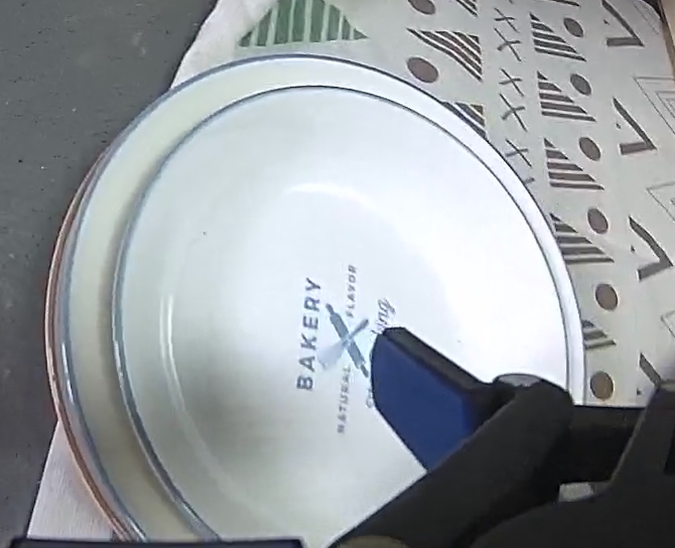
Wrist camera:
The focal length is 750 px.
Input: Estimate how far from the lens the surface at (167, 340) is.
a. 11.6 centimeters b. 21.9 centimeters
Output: b.
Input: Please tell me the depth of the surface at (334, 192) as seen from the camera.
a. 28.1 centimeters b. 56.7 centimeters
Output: a.
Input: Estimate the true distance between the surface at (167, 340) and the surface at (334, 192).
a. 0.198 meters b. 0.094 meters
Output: b.
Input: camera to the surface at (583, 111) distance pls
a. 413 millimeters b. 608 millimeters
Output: a.
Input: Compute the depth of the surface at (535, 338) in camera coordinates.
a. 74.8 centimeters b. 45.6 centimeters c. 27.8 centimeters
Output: c.
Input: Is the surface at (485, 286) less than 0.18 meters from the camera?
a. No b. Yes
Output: a.
